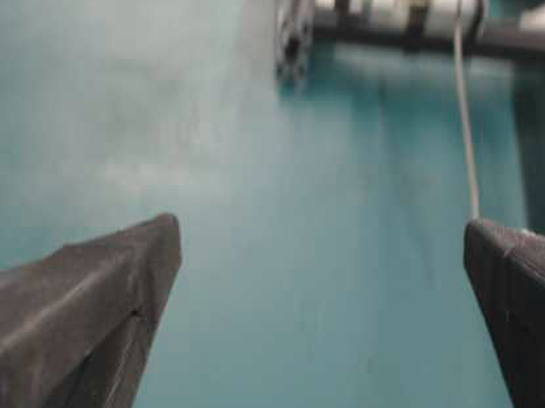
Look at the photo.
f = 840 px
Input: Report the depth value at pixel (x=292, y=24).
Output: 48.2 cm
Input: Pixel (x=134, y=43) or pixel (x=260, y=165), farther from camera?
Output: Pixel (x=134, y=43)
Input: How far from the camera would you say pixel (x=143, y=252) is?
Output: 14.1 cm
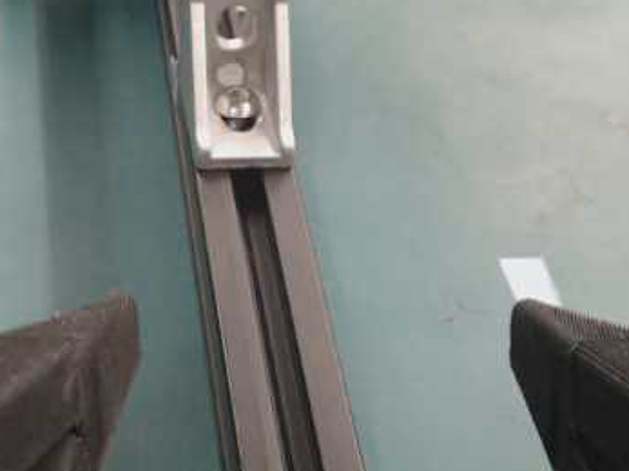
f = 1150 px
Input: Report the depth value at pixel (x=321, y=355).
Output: 19.3 cm
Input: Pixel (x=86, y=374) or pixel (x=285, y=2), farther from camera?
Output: Pixel (x=285, y=2)
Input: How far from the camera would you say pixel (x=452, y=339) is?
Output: 24.7 cm
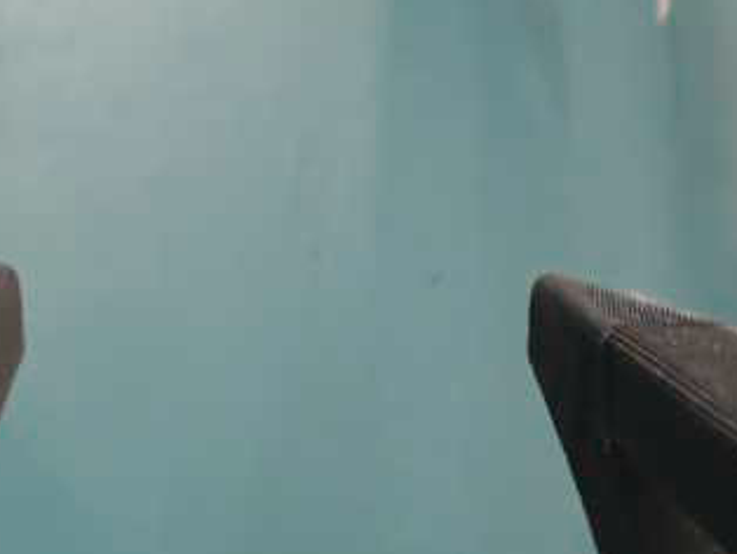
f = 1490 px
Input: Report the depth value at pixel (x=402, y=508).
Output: 28.9 cm
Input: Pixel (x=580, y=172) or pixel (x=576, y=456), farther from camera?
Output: Pixel (x=580, y=172)
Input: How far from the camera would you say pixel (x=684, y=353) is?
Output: 13.2 cm
